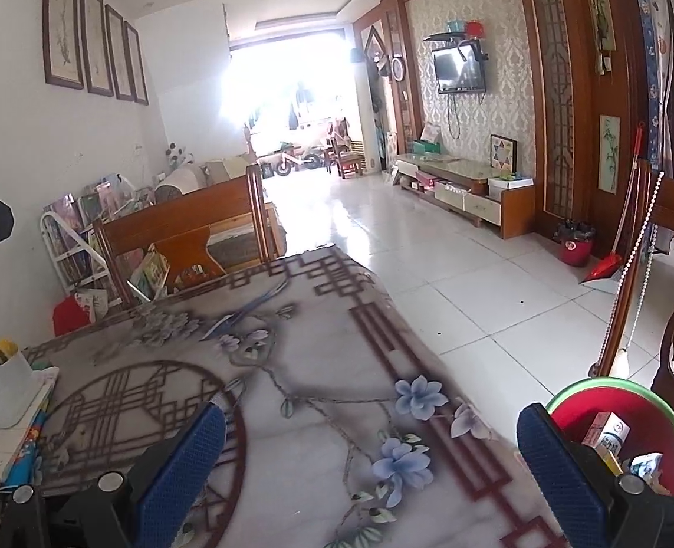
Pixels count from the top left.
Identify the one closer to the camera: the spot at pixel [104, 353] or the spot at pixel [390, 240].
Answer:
The closer one is the spot at pixel [104, 353].
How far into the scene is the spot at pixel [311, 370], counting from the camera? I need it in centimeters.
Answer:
About 44.8 cm.
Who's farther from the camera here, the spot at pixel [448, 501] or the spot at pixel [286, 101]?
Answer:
The spot at pixel [286, 101] is further.
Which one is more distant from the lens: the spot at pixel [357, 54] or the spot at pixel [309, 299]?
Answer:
The spot at pixel [357, 54] lies farther out.
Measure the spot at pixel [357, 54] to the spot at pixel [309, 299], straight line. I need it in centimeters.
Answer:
Somewhere around 512.4 cm.
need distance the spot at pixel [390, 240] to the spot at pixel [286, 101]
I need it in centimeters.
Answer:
Close to 336.5 cm.
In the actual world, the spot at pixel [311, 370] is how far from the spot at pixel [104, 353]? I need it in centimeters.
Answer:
Roughly 44.4 cm.
